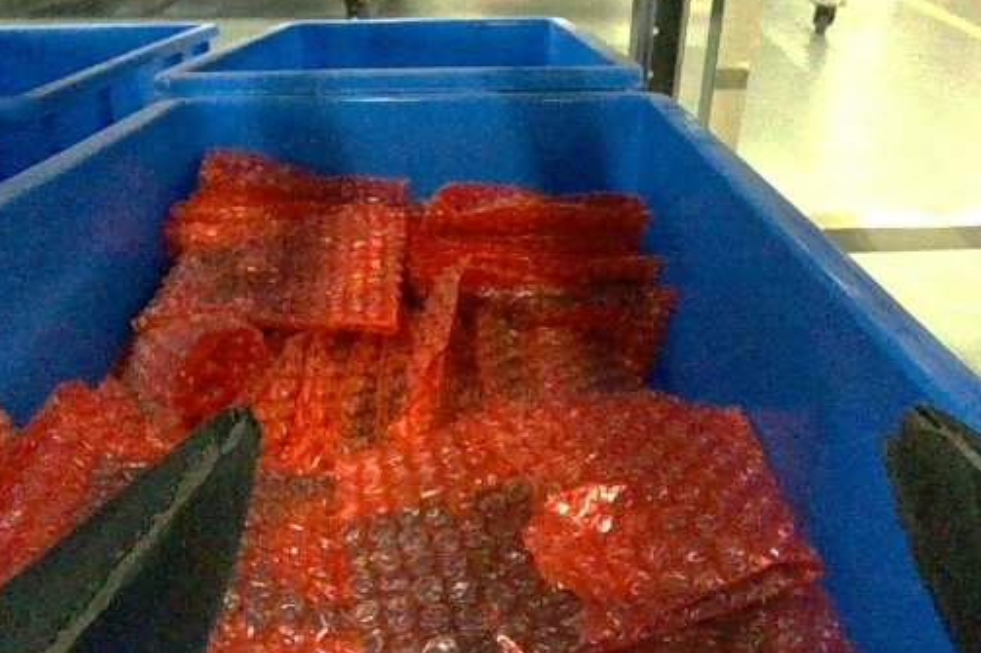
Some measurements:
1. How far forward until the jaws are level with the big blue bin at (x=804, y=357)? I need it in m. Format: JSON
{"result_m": 0.14}
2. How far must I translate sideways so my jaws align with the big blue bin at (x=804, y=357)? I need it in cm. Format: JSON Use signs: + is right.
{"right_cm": 10}
